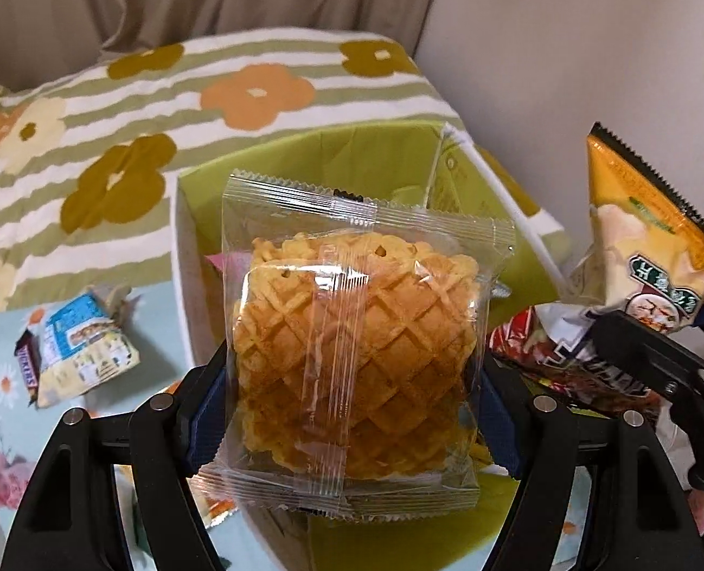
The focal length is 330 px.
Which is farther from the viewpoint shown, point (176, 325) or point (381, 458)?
point (176, 325)

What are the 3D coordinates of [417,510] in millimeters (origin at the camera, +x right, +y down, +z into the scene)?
(23, 81, 98)

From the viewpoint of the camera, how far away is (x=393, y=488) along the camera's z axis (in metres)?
0.10

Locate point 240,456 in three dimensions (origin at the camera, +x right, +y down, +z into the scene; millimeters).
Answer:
(-37, 58, 96)

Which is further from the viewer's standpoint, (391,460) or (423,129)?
(423,129)

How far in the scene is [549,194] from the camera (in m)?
0.78

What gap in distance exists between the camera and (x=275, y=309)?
0.302 feet

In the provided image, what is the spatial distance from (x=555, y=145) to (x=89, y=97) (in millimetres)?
1368

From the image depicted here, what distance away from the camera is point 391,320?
9.1cm

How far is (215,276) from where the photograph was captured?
272mm

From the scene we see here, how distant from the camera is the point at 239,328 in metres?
0.09

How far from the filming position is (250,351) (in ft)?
0.30

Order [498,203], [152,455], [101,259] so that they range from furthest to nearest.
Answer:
[101,259] → [498,203] → [152,455]

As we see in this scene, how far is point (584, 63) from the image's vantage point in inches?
20.40

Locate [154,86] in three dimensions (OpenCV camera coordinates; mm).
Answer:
(-583, -563, 720)

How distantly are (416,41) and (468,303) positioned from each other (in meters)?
1.46

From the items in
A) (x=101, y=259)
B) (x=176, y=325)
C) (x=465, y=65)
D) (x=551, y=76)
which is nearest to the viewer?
(x=176, y=325)

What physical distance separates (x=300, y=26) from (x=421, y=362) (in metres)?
1.35

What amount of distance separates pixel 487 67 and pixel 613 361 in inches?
42.51

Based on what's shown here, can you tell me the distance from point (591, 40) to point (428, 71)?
2.501ft

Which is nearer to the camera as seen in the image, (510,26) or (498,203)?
(498,203)

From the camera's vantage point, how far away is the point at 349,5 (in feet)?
3.09

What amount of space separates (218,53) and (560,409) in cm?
113.6
